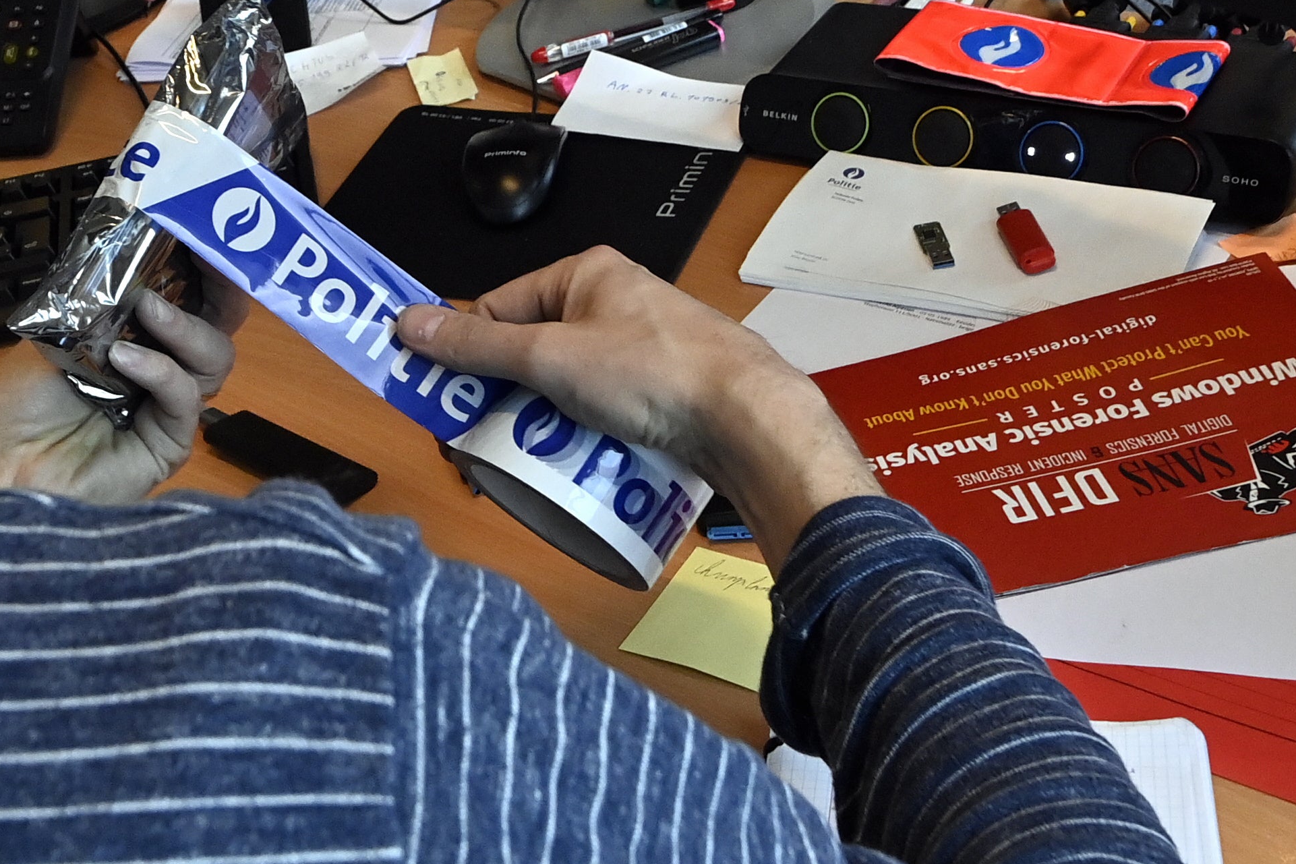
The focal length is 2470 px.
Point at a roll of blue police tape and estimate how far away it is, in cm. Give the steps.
Pixel: (367, 347)
Endpoints: (135, 137), (668, 558)
Apparent size = sqrt((668 - 135)^2 + (558 - 137)^2) = 679 px
True size: about 23.4 cm
Depth = focal length * true size / apparent size = 2470 * 23.4 / 679 = 85.1 cm
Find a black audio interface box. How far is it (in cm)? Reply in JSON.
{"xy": [1051, 133], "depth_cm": 110.8}
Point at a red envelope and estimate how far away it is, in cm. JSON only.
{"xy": [1133, 429], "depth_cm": 94.3}
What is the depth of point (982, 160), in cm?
112.9
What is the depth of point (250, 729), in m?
0.497
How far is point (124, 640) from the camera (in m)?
0.509
